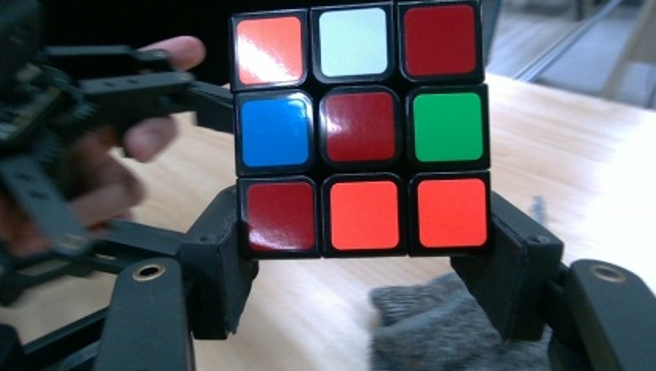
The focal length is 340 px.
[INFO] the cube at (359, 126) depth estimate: 78 mm
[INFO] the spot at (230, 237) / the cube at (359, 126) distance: 38 mm
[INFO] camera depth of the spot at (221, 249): 69 mm
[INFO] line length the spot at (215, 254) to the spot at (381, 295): 158 mm
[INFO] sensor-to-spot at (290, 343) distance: 216 mm
